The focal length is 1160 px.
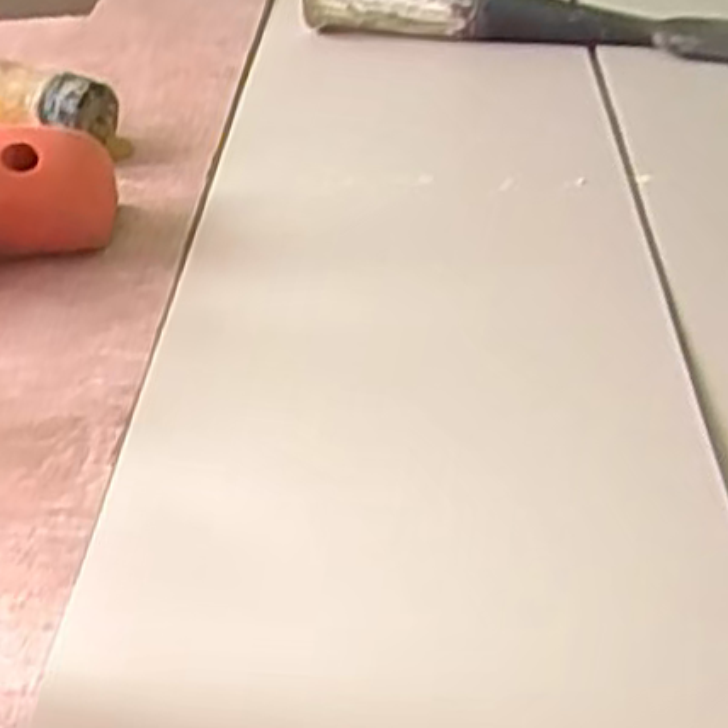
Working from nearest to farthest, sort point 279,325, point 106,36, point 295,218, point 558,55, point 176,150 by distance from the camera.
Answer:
point 279,325, point 295,218, point 176,150, point 558,55, point 106,36

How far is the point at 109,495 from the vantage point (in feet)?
0.951

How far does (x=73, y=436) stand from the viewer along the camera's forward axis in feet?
1.030

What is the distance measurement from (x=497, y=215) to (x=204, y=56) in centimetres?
20.5

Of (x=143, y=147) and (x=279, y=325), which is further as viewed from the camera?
(x=143, y=147)

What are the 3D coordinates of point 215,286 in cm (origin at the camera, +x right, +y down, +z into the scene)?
(-4.7, -2.4, 36.3)

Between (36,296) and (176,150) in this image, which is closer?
(36,296)

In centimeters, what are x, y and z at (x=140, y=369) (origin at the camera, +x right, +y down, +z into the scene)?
(-6.5, 0.2, 33.4)

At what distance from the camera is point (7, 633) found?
256 millimetres

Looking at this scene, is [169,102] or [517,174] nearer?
[517,174]

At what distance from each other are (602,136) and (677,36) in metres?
0.094

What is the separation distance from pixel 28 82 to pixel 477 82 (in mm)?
184

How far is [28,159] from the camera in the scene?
37.5 centimetres

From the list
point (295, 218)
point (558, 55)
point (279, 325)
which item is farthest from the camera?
point (558, 55)

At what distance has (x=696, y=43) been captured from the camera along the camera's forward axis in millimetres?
483

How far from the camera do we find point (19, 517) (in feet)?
0.940

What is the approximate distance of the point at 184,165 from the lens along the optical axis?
43.5 centimetres

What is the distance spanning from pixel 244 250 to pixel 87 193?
0.180 feet

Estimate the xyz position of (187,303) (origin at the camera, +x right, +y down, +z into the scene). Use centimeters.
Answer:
(-5.4, -1.9, 35.6)

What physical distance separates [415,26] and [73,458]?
11.84 inches

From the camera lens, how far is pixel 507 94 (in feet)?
1.534

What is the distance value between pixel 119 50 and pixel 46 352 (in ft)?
0.872

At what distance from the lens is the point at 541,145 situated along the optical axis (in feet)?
1.391
